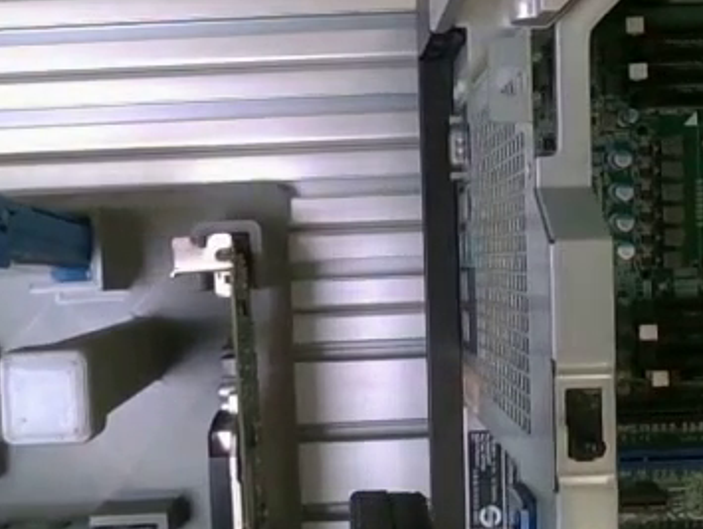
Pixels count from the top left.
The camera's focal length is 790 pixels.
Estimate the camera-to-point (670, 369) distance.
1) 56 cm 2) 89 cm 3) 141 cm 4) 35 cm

4)

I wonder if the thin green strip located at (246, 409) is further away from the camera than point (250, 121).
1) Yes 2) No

2)

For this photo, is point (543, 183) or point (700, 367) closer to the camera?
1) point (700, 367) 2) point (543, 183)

2)

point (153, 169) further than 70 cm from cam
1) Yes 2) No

2)

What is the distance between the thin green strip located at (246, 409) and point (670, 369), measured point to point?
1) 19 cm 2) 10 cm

1)

